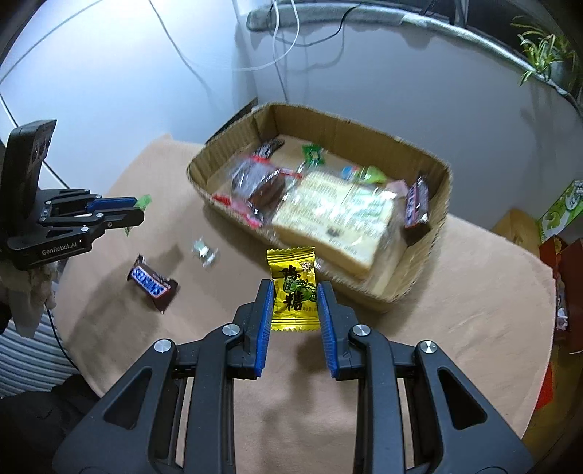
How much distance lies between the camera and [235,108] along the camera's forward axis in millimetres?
618

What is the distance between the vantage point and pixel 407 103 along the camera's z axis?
460 mm

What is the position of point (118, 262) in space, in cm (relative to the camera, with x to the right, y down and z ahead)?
(-25.4, 4.7, 25.2)

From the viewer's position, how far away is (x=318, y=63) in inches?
19.13

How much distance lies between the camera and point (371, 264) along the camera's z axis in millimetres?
176

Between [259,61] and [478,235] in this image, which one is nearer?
[478,235]

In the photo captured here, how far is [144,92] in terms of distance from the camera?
33.5cm

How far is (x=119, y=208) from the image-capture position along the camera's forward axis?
0.168 metres

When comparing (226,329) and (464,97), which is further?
(464,97)

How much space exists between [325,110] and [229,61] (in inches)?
12.93

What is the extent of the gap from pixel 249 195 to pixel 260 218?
0.081 ft

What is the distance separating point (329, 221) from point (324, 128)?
5.53 inches

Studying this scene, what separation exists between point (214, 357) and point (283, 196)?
185mm

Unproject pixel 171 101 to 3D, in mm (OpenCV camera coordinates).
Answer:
(-287, -303, 411)

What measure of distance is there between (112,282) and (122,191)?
0.618 feet

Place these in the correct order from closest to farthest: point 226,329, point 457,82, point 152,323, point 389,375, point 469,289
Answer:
point 389,375
point 226,329
point 469,289
point 152,323
point 457,82

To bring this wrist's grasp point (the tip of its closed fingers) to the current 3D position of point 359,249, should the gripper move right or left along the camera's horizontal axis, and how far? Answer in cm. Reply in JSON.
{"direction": "right", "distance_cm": 5.5}

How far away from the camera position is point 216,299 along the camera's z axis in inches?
8.45

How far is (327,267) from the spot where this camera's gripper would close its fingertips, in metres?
0.074

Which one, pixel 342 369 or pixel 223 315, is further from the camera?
pixel 223 315

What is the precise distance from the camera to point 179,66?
37.5 centimetres

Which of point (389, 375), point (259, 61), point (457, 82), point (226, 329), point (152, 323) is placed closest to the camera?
point (389, 375)

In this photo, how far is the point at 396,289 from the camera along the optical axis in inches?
6.80

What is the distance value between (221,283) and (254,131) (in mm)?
205

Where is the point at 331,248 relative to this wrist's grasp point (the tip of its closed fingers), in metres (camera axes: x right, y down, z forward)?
(0.031, -0.021, 0.060)

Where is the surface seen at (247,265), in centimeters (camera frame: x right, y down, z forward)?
(-4.8, 3.7, 23.0)

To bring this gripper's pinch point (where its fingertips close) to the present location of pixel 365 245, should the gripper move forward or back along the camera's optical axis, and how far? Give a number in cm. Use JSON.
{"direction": "forward", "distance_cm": 5.4}
